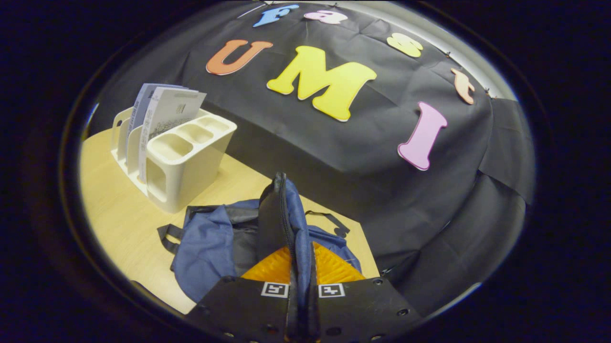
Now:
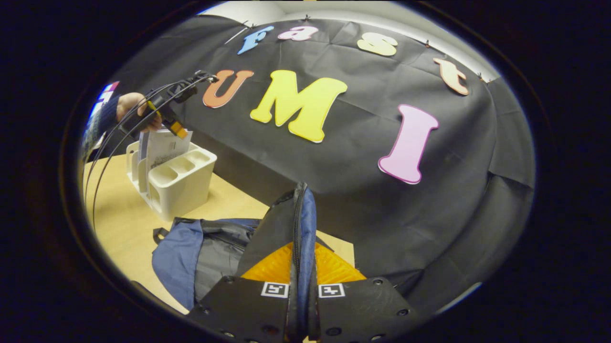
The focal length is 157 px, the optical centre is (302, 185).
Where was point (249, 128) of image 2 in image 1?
[265, 99]
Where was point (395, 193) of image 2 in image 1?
[406, 177]
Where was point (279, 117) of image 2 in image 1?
[302, 91]
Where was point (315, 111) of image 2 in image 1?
[343, 91]
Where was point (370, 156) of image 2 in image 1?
[392, 141]
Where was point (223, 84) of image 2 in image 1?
[234, 52]
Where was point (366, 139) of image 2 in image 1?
[389, 126]
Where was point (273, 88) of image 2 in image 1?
[298, 62]
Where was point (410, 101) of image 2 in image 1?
[427, 100]
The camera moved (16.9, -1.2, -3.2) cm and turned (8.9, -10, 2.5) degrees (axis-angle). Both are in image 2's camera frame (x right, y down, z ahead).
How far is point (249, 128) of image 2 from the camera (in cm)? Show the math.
In image 1: (265, 99)
Lens distortion: too large to triangulate
Estimated depth: about 61.3 cm
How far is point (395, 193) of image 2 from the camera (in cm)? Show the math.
In image 1: (406, 177)
Lens distortion: too large to triangulate
Estimated depth: about 46.3 cm
